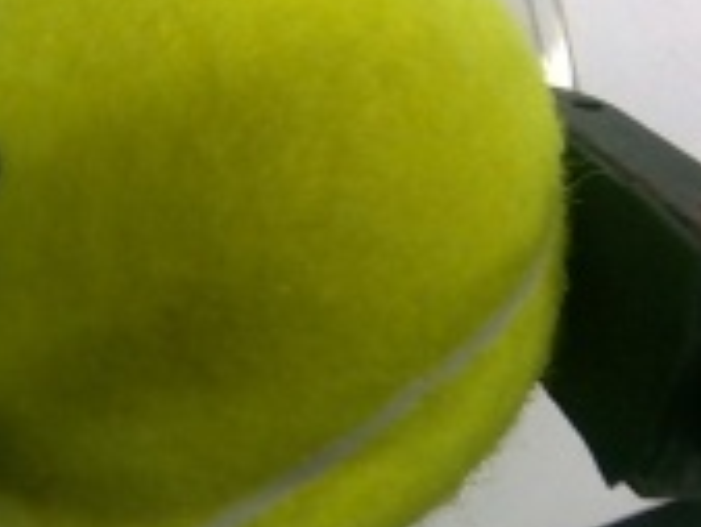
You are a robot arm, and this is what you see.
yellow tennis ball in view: 1
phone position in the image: not in this picture
